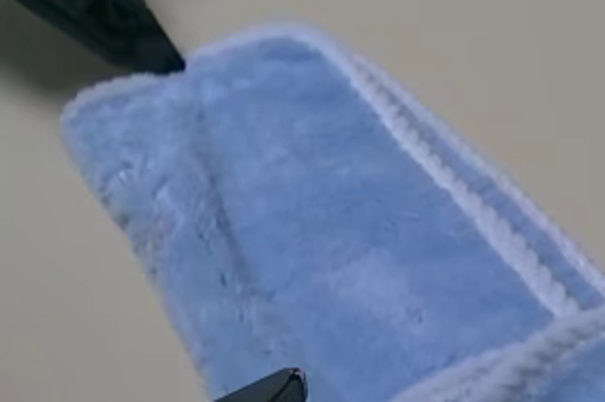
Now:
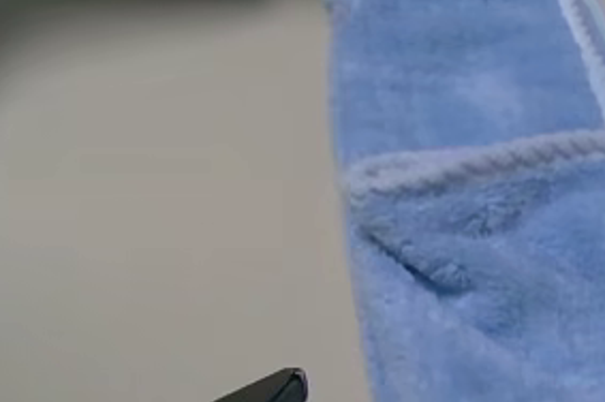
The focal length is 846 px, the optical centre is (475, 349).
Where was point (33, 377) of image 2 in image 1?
out of view
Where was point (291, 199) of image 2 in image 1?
out of view
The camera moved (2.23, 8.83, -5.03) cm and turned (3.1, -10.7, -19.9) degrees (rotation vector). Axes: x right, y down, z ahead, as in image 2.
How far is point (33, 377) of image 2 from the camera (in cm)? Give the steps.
Same point in image 1: out of view, so can't triangulate
Estimated depth ≈ 24.9 cm
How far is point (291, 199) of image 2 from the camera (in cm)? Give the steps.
Same point in image 1: out of view, so can't triangulate
Estimated depth ≈ 29.0 cm
